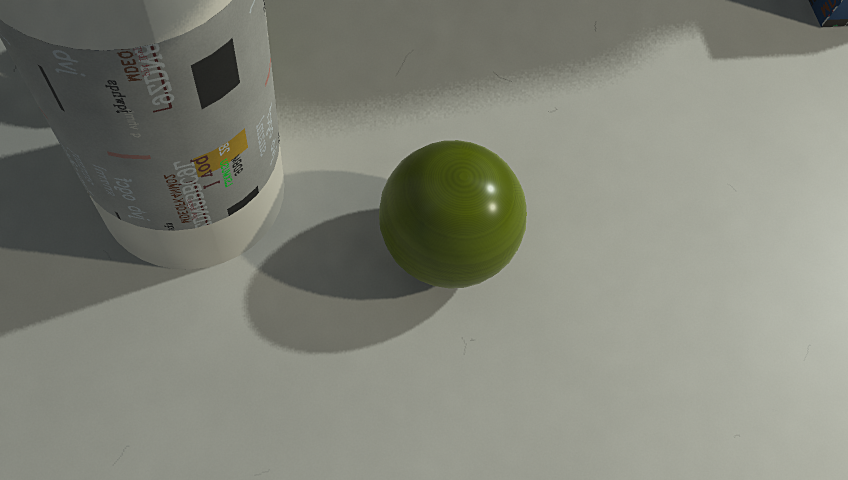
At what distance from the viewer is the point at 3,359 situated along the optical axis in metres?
0.34

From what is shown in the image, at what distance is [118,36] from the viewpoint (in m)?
0.22

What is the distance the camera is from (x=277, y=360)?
0.35m

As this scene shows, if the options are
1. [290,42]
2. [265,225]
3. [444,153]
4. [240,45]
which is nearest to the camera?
[240,45]

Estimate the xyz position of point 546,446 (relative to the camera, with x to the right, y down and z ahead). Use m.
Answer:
(0.054, 0.091, 0.345)

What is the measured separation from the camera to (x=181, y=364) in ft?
1.13

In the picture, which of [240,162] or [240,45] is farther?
[240,162]

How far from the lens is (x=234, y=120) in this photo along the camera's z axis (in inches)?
11.22

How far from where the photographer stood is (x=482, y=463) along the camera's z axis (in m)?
0.34

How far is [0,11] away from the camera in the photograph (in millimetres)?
222

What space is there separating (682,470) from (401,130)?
214 millimetres

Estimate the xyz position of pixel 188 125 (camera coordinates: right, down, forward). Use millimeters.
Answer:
(-81, -39, 269)

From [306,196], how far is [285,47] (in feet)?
0.31

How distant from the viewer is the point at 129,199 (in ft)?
1.01

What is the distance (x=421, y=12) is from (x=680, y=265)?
202 mm

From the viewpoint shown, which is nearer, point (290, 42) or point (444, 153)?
point (444, 153)

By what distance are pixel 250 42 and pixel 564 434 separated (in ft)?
0.70

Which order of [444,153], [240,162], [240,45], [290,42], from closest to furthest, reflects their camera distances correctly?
[240,45] < [240,162] < [444,153] < [290,42]

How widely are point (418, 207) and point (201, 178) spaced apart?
87 mm

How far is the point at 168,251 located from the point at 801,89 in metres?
0.36

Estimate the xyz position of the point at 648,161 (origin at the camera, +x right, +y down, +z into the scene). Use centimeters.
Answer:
(12.0, -4.2, 41.9)

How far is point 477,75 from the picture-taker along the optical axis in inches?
17.04

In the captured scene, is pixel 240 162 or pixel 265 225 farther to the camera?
pixel 265 225
